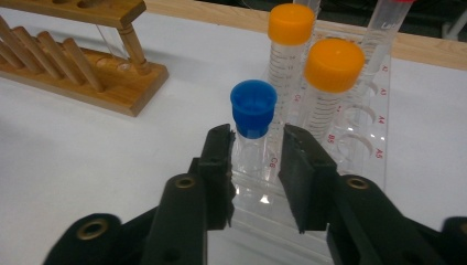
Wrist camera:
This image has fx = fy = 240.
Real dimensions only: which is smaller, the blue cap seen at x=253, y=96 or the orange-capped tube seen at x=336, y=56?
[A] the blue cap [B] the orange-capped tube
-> A
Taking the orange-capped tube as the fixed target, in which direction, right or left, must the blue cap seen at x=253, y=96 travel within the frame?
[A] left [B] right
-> B
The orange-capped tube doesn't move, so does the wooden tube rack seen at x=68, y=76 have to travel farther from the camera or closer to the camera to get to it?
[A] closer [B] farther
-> A
